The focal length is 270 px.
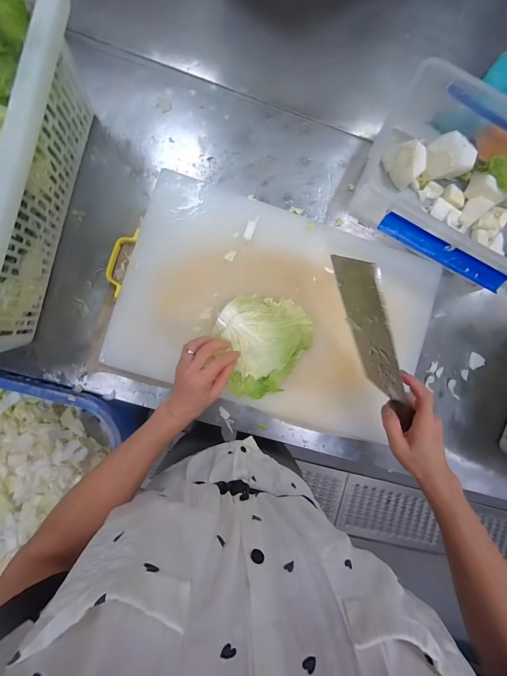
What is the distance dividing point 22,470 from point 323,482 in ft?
4.130

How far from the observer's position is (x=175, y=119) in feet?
1.586

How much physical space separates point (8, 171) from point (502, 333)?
828 mm

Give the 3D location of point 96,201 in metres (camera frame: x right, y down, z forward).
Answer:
(-0.273, -0.241, 0.469)

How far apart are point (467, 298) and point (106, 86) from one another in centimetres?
77.9

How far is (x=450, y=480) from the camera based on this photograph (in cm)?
33.8

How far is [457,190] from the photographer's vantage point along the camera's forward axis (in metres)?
0.496

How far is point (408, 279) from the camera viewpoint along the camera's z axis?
0.495 metres

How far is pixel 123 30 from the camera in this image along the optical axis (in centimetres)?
50.0

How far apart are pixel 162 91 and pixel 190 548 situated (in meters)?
0.680

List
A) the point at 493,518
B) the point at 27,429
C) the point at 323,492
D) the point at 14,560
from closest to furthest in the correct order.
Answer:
1. the point at 14,560
2. the point at 27,429
3. the point at 323,492
4. the point at 493,518

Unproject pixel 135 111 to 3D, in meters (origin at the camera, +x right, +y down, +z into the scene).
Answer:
(-0.211, -0.410, 0.475)

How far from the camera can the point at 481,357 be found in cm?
52.5

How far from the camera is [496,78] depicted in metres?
0.496

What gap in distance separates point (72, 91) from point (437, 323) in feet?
2.358

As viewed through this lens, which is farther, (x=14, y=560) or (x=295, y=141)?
(x=295, y=141)

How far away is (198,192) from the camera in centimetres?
47.8

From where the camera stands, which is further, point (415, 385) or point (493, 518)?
point (493, 518)

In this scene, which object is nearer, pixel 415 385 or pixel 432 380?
pixel 415 385

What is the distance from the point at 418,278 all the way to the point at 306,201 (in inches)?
10.12

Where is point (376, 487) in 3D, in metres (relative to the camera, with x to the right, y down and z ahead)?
(0.646, 0.779, 1.405)

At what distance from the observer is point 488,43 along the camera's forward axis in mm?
563

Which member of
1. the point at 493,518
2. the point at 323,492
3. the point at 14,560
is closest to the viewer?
the point at 14,560
